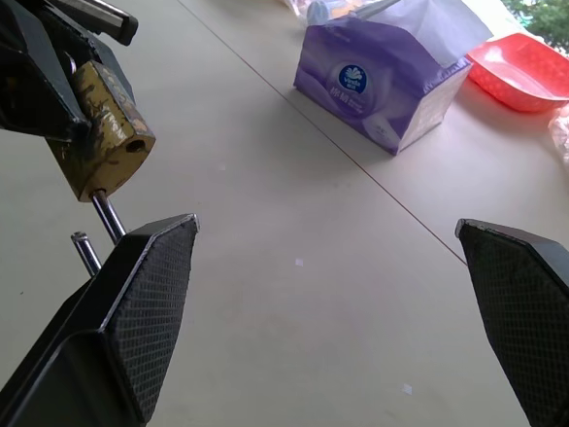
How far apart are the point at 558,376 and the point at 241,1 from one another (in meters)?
0.526

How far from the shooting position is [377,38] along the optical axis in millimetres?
304

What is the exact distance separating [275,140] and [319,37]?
97 mm

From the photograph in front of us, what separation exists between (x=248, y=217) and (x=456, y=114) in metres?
0.268

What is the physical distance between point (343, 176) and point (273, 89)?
0.123 metres

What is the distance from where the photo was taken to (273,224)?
0.270 meters

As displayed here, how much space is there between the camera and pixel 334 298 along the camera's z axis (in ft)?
0.787

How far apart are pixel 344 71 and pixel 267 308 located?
0.211 m

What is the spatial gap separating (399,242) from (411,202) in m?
0.042

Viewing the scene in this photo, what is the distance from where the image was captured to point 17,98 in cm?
9.5

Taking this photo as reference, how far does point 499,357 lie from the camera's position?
0.268ft

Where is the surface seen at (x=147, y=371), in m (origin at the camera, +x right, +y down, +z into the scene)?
(-0.025, 0.029, 0.069)

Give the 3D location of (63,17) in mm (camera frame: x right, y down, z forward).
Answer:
(-73, -65, 125)

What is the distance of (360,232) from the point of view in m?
0.280

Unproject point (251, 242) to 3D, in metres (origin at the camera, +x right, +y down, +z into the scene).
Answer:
(-0.022, 0.019, 0.256)

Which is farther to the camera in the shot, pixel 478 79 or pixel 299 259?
pixel 478 79

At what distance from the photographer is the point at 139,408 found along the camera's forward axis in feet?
0.214

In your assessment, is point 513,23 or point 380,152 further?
point 513,23

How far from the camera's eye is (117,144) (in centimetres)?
10.2

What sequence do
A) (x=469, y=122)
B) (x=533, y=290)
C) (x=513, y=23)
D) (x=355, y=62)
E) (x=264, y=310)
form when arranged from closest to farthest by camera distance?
1. (x=533, y=290)
2. (x=264, y=310)
3. (x=355, y=62)
4. (x=469, y=122)
5. (x=513, y=23)

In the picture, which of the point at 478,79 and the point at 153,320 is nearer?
the point at 153,320

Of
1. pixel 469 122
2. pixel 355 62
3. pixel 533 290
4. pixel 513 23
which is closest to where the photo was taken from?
pixel 533 290

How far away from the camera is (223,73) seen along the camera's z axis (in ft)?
1.224
